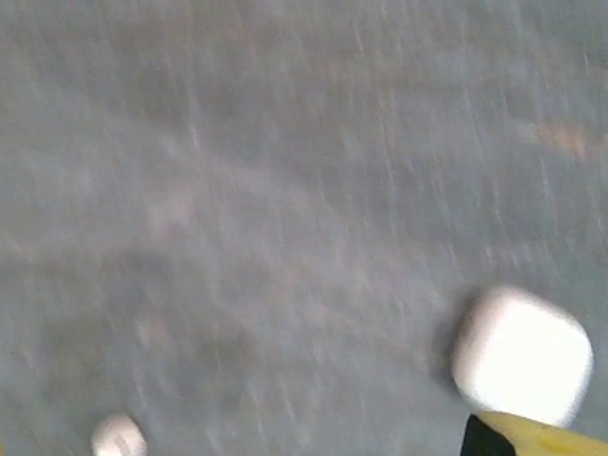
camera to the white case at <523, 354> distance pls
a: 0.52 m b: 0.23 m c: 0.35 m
b
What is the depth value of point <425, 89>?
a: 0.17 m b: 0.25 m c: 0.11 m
b
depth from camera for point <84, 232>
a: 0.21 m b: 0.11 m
a
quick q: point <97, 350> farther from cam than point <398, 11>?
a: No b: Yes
a
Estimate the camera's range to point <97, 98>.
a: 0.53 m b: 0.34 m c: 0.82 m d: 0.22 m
d
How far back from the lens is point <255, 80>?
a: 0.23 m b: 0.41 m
a
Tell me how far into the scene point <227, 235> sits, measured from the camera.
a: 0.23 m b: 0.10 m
a
